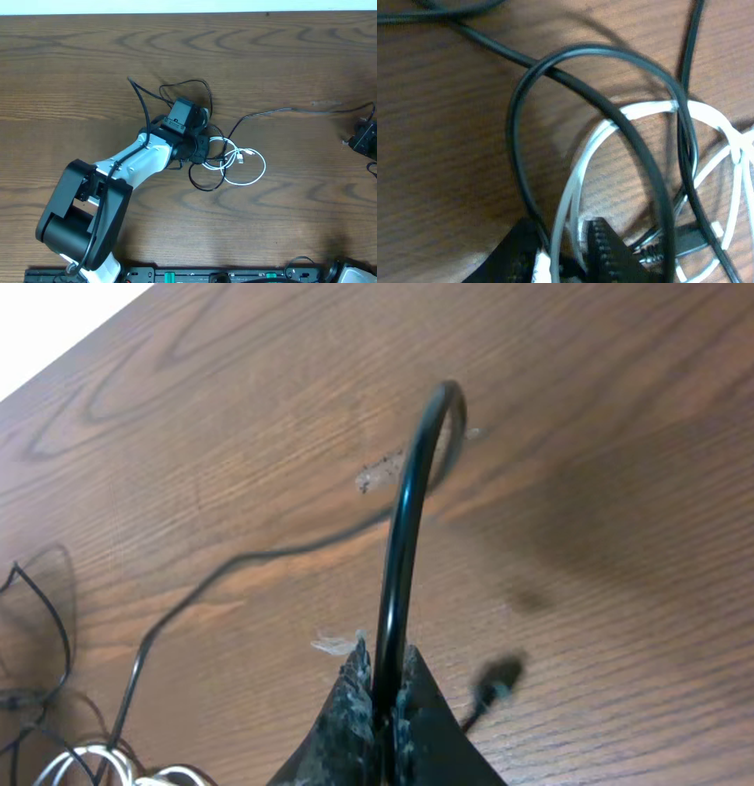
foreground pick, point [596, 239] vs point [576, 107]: point [596, 239]
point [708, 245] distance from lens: 12.8 cm
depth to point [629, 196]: 11.5 cm
